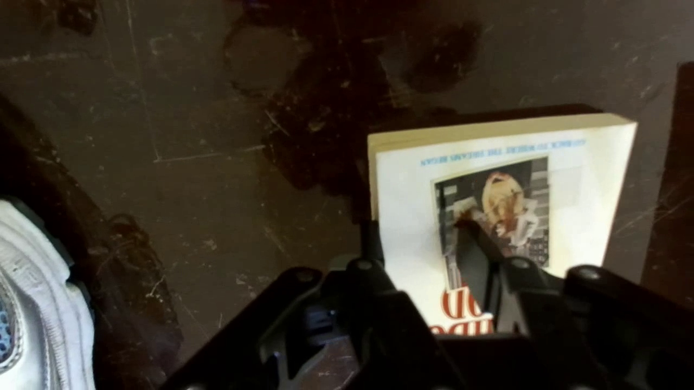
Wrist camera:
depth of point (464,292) Approximately 0.175 m.
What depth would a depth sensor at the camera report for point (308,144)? Estimated at 0.166 m.
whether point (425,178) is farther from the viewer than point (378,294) yes
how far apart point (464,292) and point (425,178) About 0.058 m.
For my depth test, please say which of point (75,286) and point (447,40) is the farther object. Point (75,286) is further.
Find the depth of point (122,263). Approximately 0.183 m.
